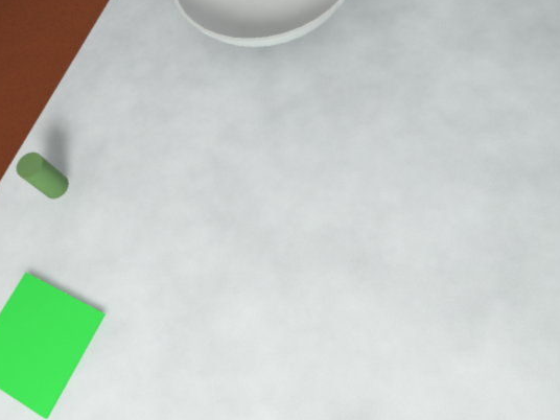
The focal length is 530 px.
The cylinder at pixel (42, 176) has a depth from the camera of forty-one centimetres.
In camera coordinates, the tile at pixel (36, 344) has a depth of thirty-nine centimetres.
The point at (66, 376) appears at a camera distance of thirty-eight centimetres.
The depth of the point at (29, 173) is forty-one centimetres.
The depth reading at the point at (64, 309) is forty centimetres.
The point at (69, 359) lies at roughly thirty-nine centimetres from the camera.
